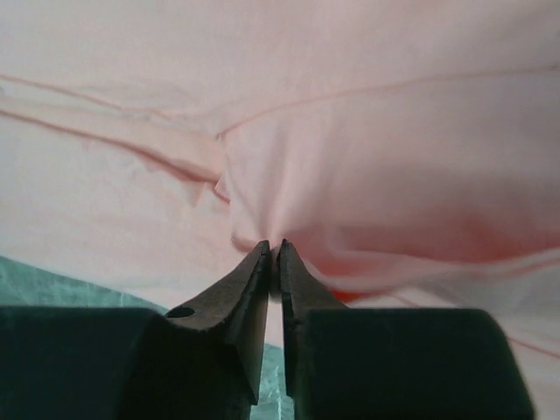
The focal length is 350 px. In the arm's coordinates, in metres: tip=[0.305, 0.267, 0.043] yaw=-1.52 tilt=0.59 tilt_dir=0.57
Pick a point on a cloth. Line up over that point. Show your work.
Cloth: at (380, 133)
Spot straight below the gripper: (289, 232)
Offset right in the image ≈ 0.037 m
Offset up in the image ≈ 0.048 m
Image right, in the arm's axes = (cos(yaw), sin(yaw)) = (cos(-1.52), sin(-1.52)) = (0.051, -0.999)
Image up, in the arm's axes = (-sin(yaw), cos(yaw)) = (0.999, 0.051)
Move = offset right × image right + offset up × image up = 0.037 × (0.051, -0.999) + 0.048 × (0.999, 0.051) = (0.050, -0.035) m
Target = tip + move = (0.305, 0.267) + (0.050, -0.035) = (0.355, 0.232) m
Length of the move = √(0.050² + (-0.035)²) = 0.061 m
Lined up already (within 0.02 m)? 0.061 ≥ 0.02, so no
